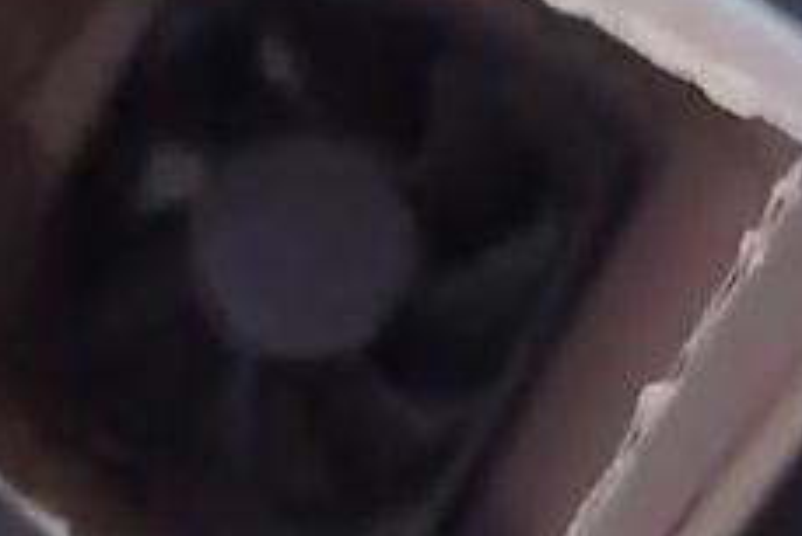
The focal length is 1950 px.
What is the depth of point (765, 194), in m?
0.37
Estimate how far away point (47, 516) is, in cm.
28.9
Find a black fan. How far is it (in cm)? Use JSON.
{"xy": [337, 211], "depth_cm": 34.8}
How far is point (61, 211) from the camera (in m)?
0.36
